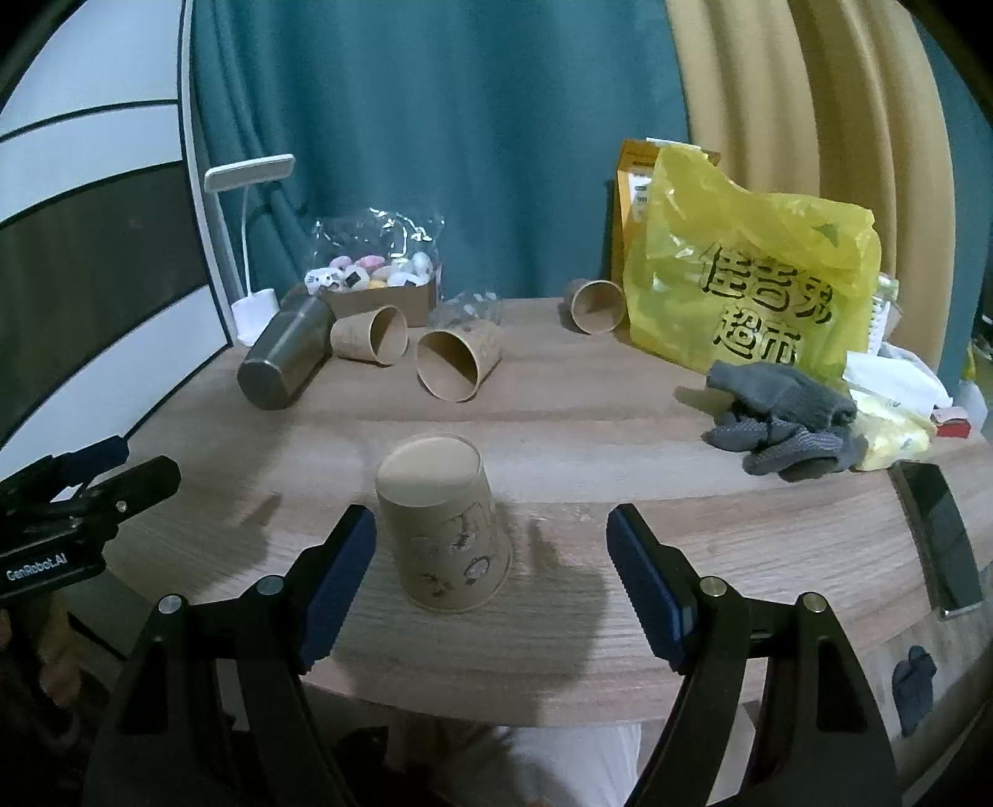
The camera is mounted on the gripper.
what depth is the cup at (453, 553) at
17.3 cm
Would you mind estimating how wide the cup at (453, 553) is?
5.2 cm
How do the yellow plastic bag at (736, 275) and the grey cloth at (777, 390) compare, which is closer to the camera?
the grey cloth
